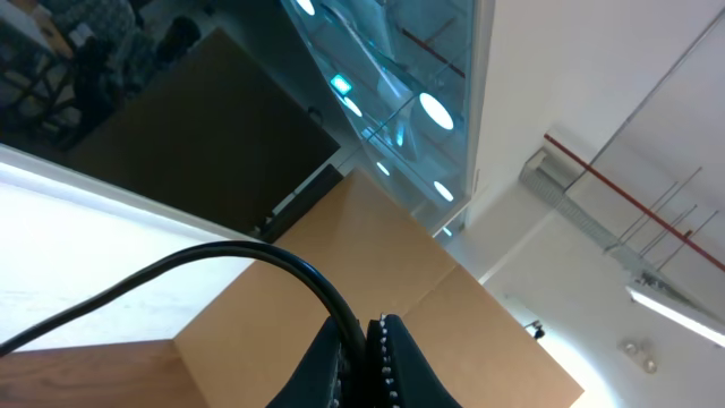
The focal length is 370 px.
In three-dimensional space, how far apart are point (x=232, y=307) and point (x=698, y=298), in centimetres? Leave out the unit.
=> 329
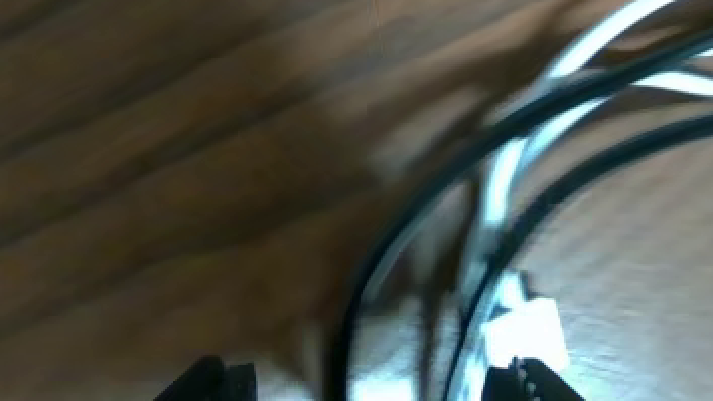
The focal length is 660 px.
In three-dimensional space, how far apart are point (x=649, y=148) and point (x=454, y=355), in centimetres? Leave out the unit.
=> 5
